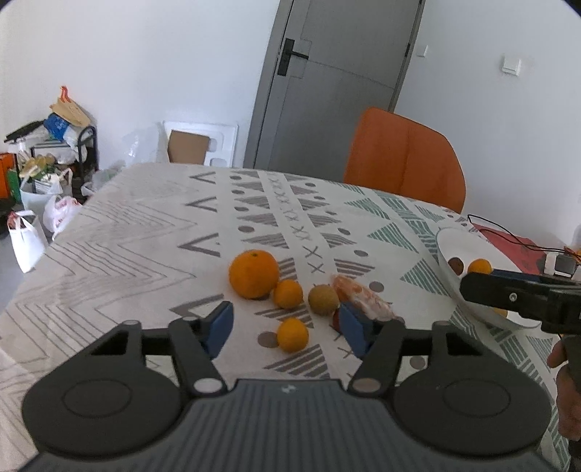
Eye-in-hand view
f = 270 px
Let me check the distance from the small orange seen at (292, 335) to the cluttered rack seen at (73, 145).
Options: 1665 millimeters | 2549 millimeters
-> 1665 millimeters
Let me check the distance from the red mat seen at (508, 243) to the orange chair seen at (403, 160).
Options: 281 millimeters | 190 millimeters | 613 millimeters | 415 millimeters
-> 415 millimeters
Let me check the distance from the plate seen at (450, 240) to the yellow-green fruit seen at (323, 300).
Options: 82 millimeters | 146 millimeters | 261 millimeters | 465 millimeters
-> 261 millimeters
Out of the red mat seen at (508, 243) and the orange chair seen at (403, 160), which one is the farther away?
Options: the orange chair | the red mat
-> the orange chair
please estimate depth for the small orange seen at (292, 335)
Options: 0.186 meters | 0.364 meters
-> 0.186 meters
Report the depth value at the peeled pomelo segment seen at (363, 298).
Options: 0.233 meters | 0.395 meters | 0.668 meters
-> 0.233 meters
